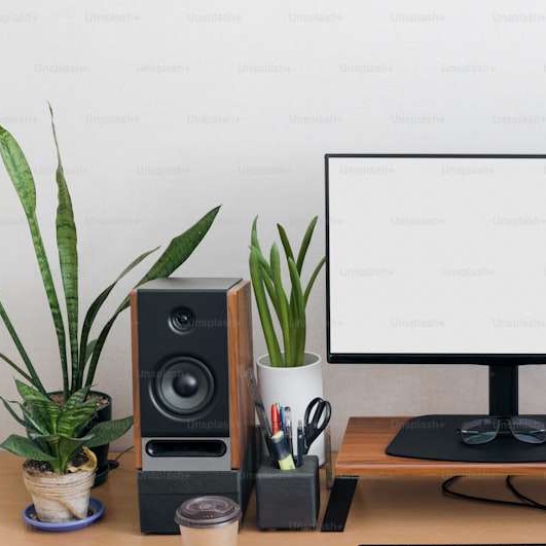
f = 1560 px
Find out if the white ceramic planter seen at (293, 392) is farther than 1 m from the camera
Yes
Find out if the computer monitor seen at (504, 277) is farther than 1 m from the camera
Yes
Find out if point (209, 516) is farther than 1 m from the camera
Yes
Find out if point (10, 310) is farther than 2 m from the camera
Yes
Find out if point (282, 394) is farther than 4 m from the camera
No
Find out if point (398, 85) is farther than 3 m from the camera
No
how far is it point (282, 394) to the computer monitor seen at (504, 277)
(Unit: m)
Approx. 0.38 m
